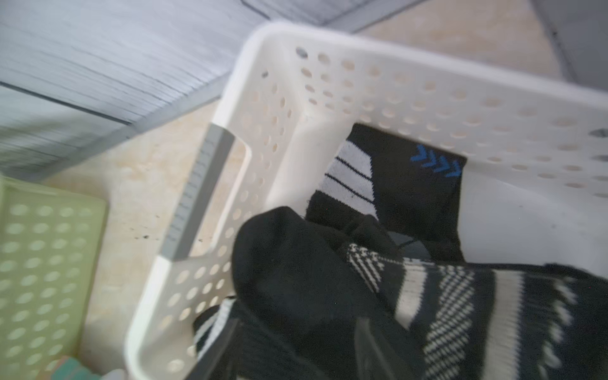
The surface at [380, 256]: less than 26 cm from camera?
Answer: Yes
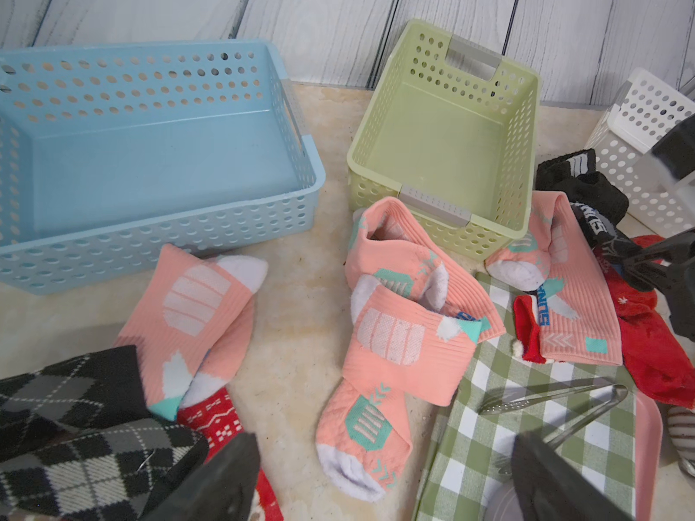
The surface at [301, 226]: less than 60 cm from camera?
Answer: Yes
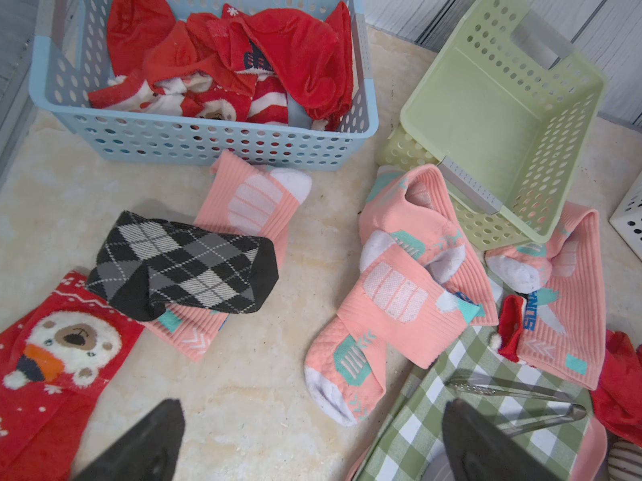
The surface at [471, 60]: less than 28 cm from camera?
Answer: No
